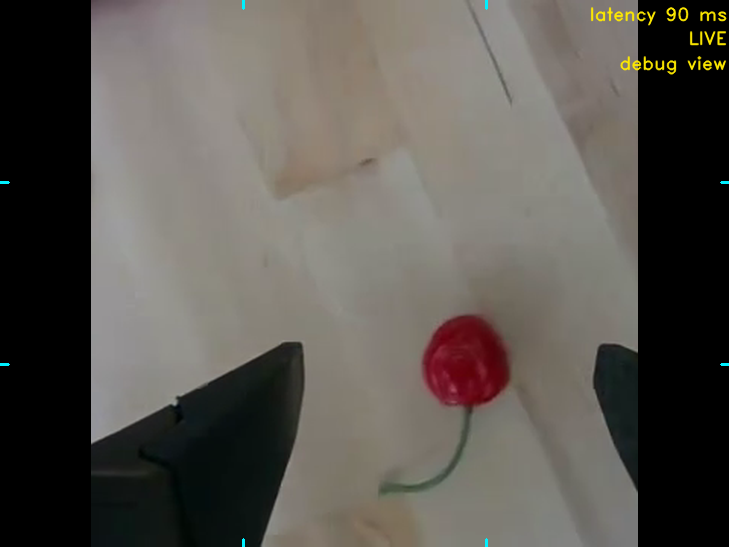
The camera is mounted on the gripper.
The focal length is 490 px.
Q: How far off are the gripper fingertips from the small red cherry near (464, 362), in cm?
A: 2.2 cm
